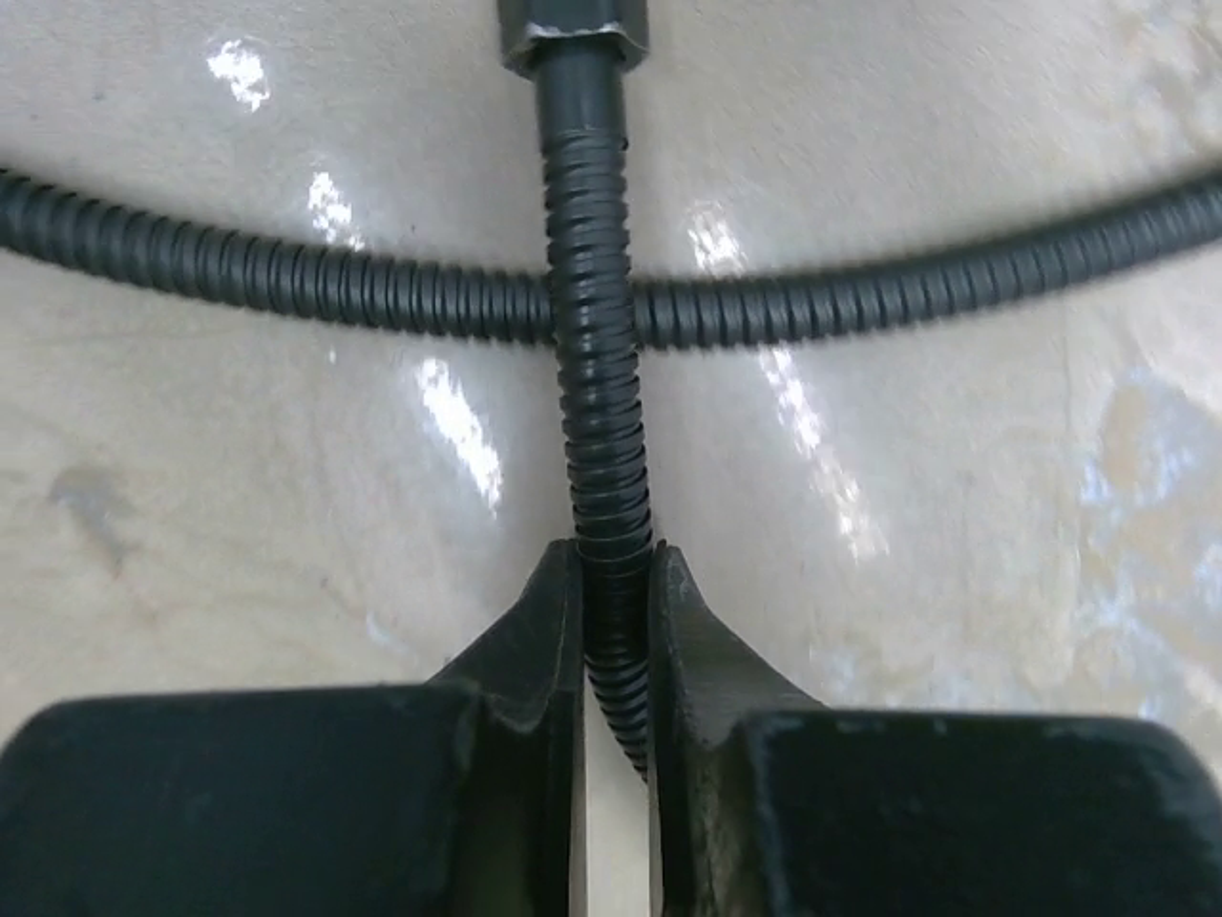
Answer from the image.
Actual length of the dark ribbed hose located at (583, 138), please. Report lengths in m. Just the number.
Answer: 0.120
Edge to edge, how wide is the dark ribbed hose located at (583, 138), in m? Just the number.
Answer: 0.013
